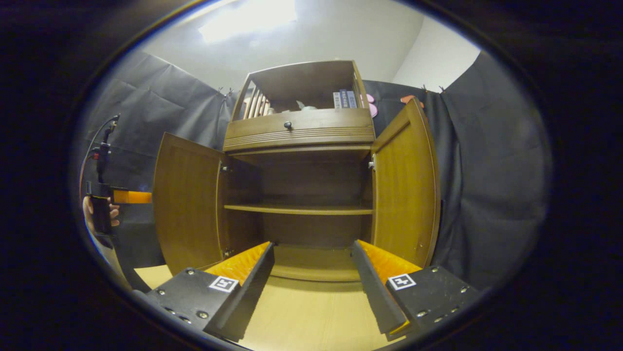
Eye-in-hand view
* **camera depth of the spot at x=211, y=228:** 17.9 inches
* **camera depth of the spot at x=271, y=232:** 33.2 inches
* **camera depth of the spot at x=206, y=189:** 17.9 inches
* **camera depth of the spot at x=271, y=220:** 33.4 inches
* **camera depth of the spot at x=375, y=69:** 69.4 inches
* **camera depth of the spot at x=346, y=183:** 31.1 inches
